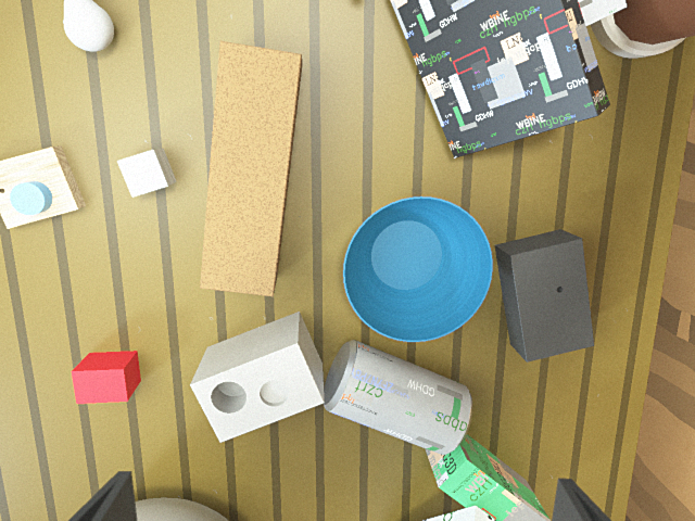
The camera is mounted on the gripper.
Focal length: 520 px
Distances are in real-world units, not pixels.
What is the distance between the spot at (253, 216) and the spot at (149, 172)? 9.3 centimetres
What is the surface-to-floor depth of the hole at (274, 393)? 0.5 centimetres
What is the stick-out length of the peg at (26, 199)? 1.4 centimetres
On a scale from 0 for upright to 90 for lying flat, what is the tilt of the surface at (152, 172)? 90 deg
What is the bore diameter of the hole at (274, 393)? 2.3 centimetres
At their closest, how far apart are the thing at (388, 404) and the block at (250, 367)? 0.8 centimetres
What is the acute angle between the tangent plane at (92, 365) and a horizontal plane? 89 deg
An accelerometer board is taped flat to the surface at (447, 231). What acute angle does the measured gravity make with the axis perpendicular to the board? 56 deg
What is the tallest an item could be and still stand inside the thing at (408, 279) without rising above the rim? 5.3 centimetres
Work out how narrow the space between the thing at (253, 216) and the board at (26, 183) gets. 11.0 centimetres
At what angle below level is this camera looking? 75 deg
